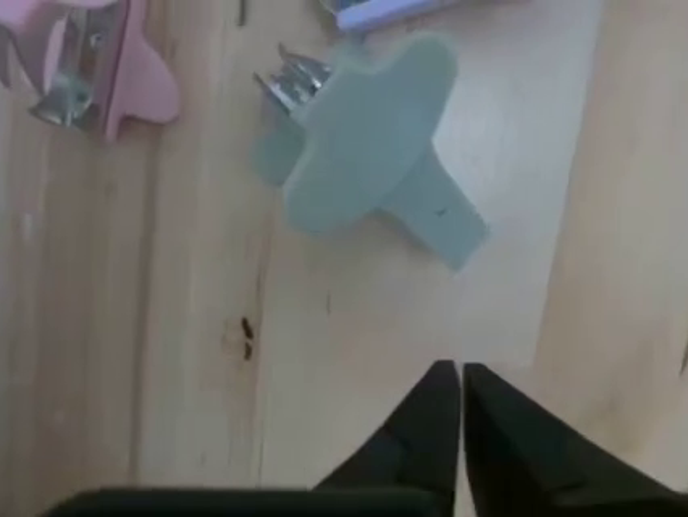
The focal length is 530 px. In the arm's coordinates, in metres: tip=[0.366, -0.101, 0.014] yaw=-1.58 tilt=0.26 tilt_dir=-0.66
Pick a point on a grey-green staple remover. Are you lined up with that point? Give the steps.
Grey-green staple remover: at (364, 136)
Spot straight below the gripper: (437, 353)
Offset right in the image ≈ -0.019 m
Offset up in the image ≈ 0.053 m
Image right, in the arm's axes = (cos(yaw), sin(yaw)) = (cos(-1.58), sin(-1.58)) = (-0.009, -1.000)
Image up, in the arm's axes = (-sin(yaw), cos(yaw)) = (1.000, -0.009)
Move = offset right × image right + offset up × image up = -0.019 × (-0.009, -1.000) + 0.053 × (1.000, -0.009) = (0.053, 0.019) m
Goal = tip + move = (0.366, -0.101) + (0.053, 0.019) = (0.419, -0.082) m
Length of the move = √(0.053² + 0.019²) = 0.056 m
Lined up (within 0.02 m)? 0.056 ≥ 0.02, so no
